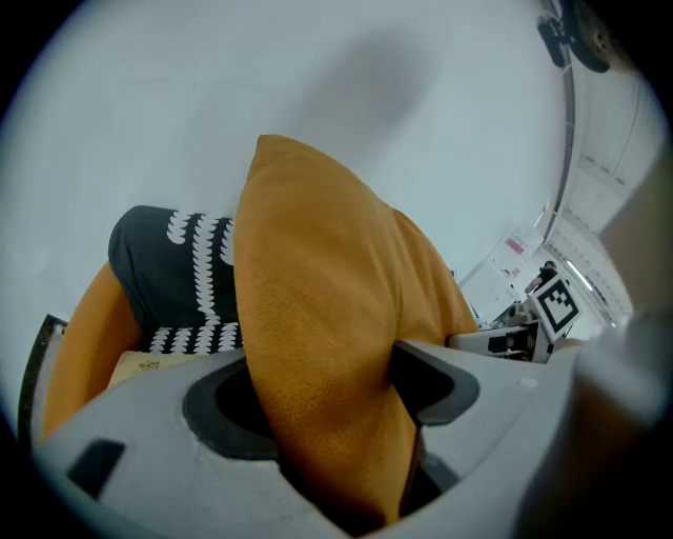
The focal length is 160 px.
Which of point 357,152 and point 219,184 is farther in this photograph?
point 357,152

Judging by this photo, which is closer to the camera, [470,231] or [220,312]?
[220,312]

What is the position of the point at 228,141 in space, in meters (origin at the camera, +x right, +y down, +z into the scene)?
(-0.229, -0.264, 0.240)

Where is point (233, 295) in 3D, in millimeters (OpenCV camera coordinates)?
(-280, 76, 380)

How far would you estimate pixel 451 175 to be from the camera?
476 mm

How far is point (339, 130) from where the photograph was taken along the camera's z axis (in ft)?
0.981

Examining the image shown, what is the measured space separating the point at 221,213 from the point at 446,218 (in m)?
0.846

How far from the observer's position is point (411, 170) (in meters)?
0.422

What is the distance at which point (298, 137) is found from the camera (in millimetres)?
286

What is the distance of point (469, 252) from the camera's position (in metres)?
0.968

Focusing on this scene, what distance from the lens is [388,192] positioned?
17.87 inches

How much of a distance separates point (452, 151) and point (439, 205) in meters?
0.218

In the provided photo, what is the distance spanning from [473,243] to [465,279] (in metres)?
0.603

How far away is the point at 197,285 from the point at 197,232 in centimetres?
13.8

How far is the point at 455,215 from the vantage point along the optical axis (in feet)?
2.093

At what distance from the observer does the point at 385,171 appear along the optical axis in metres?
0.403

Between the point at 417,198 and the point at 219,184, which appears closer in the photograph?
the point at 219,184
